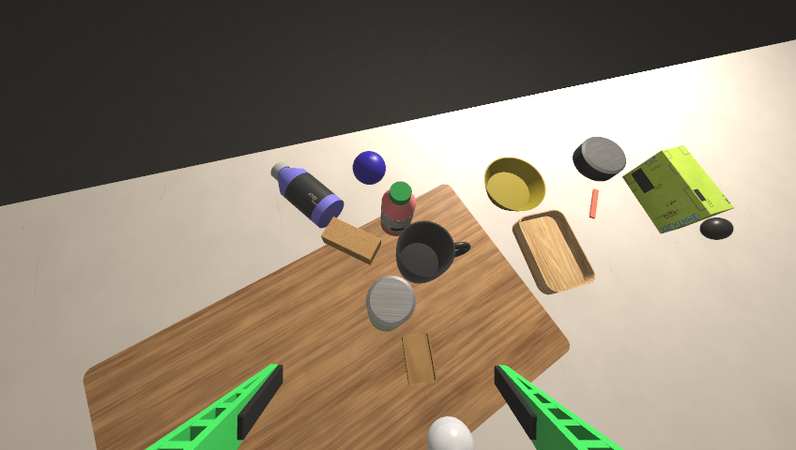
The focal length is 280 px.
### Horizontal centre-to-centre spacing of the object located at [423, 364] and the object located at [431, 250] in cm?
~14 centimeters

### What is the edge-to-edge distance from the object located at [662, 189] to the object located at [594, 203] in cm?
~7 centimeters

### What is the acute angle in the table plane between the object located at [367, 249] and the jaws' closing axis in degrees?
~25 deg

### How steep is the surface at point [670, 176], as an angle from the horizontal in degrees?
~90 deg

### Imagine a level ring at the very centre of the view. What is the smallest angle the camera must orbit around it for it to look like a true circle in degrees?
~23 deg

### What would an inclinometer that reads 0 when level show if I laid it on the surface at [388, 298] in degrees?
~0 deg

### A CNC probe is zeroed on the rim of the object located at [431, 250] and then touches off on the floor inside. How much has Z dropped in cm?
~7 centimeters

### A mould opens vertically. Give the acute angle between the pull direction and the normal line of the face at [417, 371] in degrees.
~0 deg

